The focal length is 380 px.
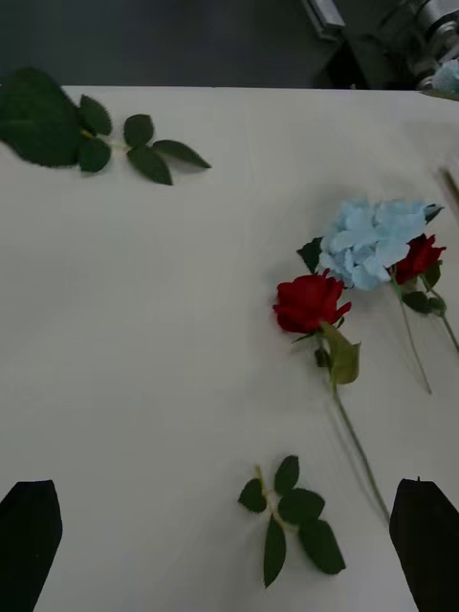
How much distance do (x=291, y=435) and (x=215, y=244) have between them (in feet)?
0.738

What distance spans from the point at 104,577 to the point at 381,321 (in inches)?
17.05

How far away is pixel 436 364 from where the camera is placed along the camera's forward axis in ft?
1.813

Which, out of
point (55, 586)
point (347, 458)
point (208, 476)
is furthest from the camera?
point (347, 458)

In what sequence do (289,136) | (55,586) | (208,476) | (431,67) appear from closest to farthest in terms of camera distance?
(55,586), (208,476), (289,136), (431,67)

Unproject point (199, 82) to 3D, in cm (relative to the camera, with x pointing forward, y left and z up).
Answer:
(169.3, 12.8, 101.9)

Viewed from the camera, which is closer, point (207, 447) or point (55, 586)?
point (55, 586)

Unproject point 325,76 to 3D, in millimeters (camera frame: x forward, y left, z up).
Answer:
(2202, -581, 1362)

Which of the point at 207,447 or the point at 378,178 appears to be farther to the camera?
the point at 378,178

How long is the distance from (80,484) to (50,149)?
0.306 metres

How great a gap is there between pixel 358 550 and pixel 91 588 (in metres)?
0.267

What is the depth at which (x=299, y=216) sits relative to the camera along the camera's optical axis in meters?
0.516

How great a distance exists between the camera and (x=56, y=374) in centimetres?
30.7

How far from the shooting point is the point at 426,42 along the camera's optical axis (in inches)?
71.37

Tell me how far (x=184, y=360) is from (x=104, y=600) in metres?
0.193

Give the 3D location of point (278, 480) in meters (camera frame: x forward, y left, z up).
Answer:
(0.364, -0.050, -0.170)

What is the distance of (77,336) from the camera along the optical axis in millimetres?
325

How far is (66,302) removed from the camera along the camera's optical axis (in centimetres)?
33.0

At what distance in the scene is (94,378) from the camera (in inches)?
12.59

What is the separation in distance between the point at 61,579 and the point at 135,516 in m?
0.062

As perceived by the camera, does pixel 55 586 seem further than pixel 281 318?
No

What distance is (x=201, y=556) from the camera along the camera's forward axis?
313 mm

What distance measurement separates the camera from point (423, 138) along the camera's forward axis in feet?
2.584
